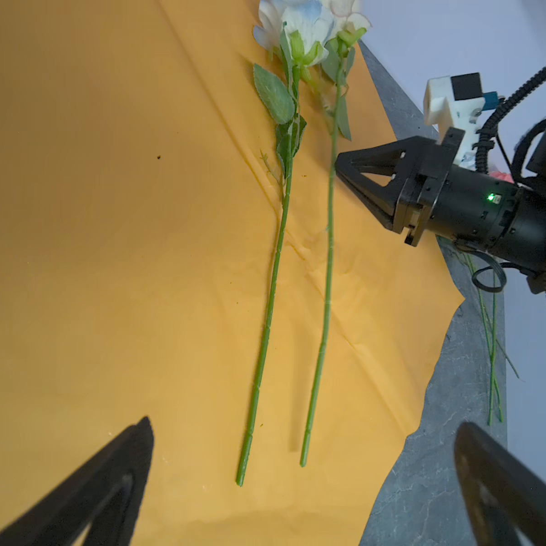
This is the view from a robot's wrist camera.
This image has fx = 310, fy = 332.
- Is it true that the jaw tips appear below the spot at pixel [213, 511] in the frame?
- No.
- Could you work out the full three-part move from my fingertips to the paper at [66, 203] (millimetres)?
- Approximately 149 millimeters left, 33 millimeters up and 140 millimeters forward.
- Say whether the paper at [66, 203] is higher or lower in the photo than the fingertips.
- In the photo, the paper at [66, 203] appears higher than the fingertips.
